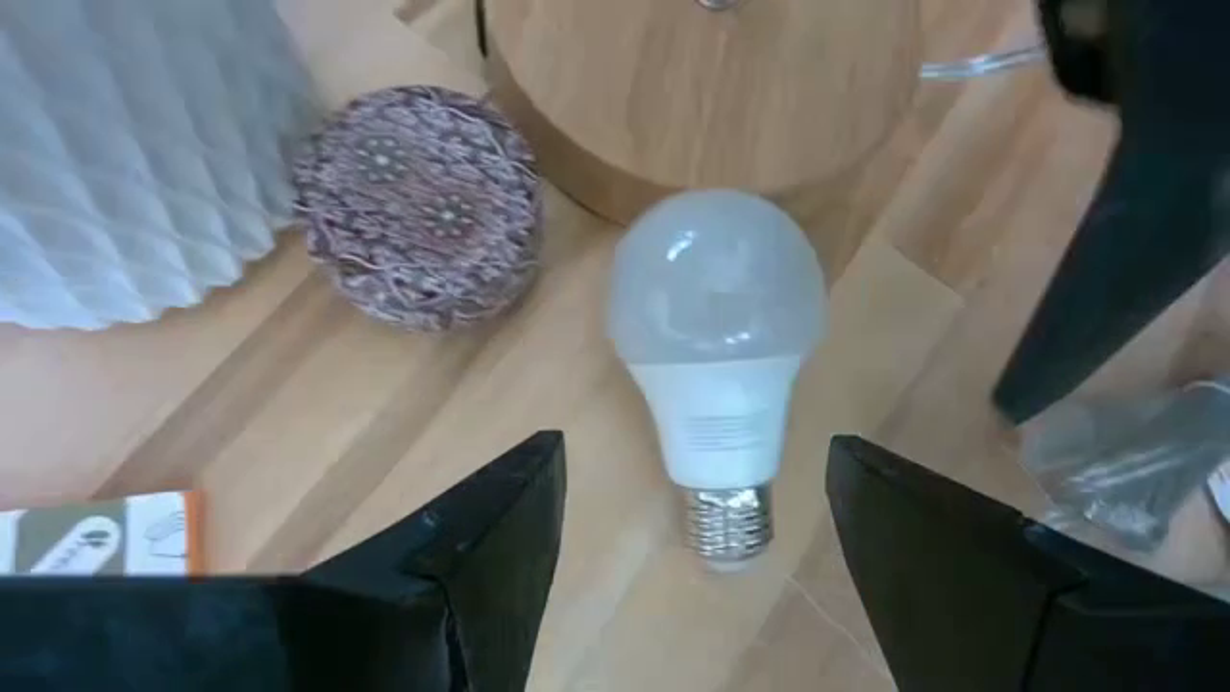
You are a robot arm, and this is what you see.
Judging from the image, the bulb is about 0.08 m long.
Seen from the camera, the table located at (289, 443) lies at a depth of 0.17 m.
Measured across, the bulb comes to 0.05 m.
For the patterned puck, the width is 0.06 m.
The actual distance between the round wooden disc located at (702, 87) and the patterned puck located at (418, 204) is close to 0.10 m.
